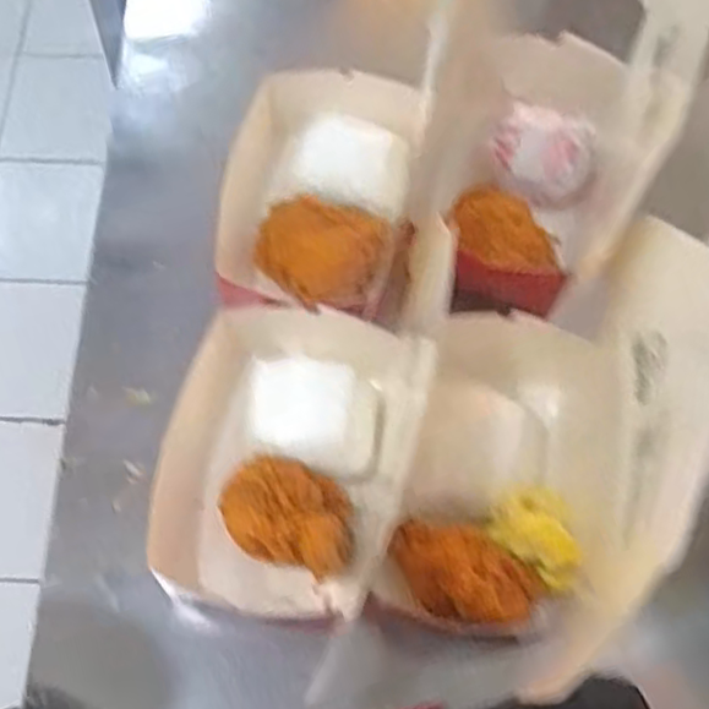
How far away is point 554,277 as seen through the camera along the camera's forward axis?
553 mm

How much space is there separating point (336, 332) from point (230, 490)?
0.125 metres

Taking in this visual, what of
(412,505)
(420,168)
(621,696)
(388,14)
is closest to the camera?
(621,696)

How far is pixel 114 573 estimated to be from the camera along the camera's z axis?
0.498 meters

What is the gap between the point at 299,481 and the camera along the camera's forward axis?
1.603 feet

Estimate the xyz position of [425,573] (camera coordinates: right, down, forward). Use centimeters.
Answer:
(4.1, 12.6, 45.6)

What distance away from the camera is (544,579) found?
47.6cm

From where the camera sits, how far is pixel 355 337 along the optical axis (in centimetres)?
52.9

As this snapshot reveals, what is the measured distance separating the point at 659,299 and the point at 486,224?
0.157 metres

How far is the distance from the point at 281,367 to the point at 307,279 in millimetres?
85

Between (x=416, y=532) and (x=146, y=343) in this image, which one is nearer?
(x=416, y=532)

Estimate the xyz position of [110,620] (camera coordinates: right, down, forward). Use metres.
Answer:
(-0.155, 0.168, 0.485)

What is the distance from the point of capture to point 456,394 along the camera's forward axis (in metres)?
0.503

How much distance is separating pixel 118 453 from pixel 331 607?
0.580 ft

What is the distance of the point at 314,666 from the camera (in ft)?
1.561

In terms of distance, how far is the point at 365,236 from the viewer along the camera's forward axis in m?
0.580

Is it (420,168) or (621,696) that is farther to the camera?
(420,168)

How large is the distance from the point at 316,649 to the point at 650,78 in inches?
17.89

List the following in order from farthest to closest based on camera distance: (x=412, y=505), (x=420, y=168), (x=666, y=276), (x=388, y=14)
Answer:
(x=388, y=14)
(x=420, y=168)
(x=412, y=505)
(x=666, y=276)

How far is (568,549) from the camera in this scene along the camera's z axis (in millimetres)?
476

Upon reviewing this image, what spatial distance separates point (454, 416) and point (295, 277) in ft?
0.547

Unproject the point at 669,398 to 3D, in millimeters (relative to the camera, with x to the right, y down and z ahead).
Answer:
(162, 24, 432)

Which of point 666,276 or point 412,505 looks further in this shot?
point 412,505
